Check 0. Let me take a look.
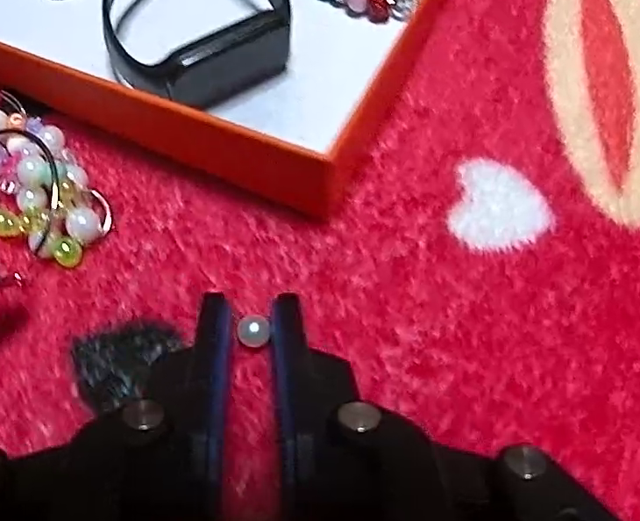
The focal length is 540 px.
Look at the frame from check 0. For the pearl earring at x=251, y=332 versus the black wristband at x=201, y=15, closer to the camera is the pearl earring.
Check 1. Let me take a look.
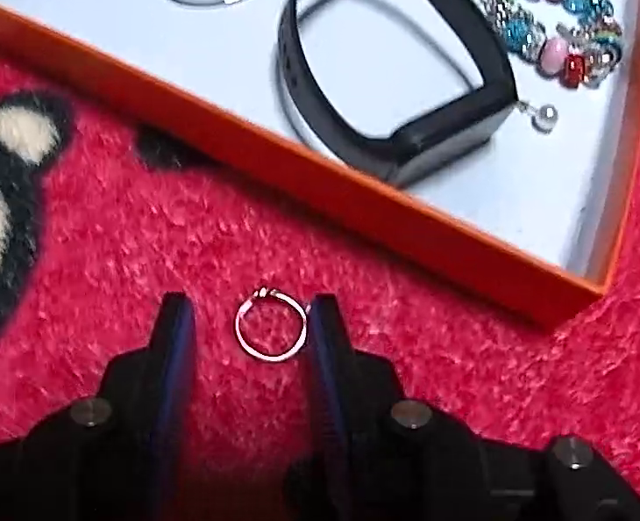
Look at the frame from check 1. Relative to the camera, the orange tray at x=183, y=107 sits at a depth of 13.2 cm.
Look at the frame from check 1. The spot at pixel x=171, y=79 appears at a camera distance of 16.5 cm.
